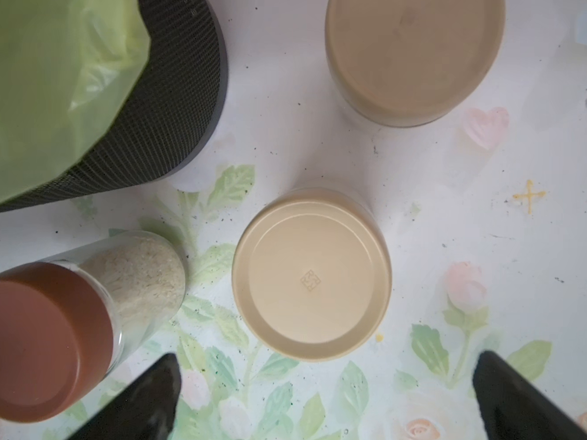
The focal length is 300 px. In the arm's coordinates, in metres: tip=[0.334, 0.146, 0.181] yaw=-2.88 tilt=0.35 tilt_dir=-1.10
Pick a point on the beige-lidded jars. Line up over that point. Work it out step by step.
Beige-lidded jars: pixel (310, 275)
Going straight down, the gripper lands at: (338, 283)
Gap right in the image ≈ -0.015 m
Gap up in the image ≈ 0.003 m
Image right, in the arm's axes = (cos(yaw), sin(yaw)) = (cos(-2.88), sin(-2.88)) = (-0.966, -0.259)
Image up, in the arm's axes = (-sin(yaw), cos(yaw)) = (0.259, -0.966)
Move = gap right × image right + gap up × image up = -0.015 × (-0.966, -0.259) + 0.003 × (0.259, -0.966) = (0.015, 0.001) m
New position = tip + move = (0.334, 0.146) + (0.015, 0.001) = (0.349, 0.147) m
Distance to move = √(0.015² + 0.001²) = 0.015 m
Lined up already (within 0.02 m)? 0.015 < 0.02, so yes
